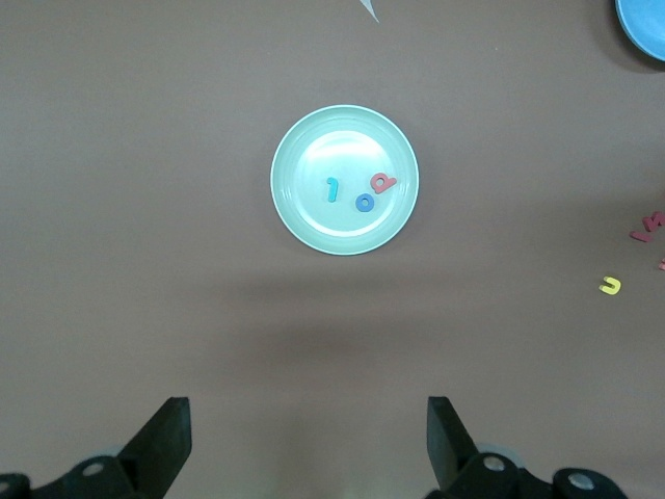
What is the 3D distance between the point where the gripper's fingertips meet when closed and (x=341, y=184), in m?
0.425

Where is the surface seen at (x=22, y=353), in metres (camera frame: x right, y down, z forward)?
(-0.475, 0.151, 0.605)

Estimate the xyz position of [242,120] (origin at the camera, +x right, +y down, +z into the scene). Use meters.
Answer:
(-0.127, -0.183, 0.548)

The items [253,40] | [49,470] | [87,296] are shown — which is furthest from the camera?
[49,470]

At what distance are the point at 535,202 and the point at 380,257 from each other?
0.232 meters

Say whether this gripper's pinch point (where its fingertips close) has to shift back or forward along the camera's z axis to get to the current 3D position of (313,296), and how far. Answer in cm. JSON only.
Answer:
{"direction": "forward", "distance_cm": 42.6}

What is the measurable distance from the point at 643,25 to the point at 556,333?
1.413ft

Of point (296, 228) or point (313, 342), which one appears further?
point (313, 342)

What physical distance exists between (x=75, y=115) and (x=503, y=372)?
71.9 cm

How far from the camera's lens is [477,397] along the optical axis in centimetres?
61.7

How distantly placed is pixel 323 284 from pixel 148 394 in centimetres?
32.3

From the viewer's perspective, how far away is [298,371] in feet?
2.002

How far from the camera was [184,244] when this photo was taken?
578 millimetres

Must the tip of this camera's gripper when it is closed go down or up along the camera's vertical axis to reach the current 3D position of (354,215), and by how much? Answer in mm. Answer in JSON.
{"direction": "up", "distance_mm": 116}

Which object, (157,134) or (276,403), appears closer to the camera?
(157,134)

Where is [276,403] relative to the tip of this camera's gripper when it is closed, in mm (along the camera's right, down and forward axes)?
(-80, 169, 455)

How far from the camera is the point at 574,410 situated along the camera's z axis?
62.2 cm

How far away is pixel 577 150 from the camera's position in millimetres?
556

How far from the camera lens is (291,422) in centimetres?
62.5

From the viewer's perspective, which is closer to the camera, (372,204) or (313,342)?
(372,204)

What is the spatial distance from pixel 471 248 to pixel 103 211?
1.734ft

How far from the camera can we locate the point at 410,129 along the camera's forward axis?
55.1cm

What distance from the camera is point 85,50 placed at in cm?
53.4

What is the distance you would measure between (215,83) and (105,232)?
26.3 centimetres

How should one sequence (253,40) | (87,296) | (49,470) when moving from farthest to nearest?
(49,470), (87,296), (253,40)

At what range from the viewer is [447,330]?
1.965 feet

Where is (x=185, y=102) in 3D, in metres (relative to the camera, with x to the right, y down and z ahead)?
(-0.204, -0.206, 0.545)
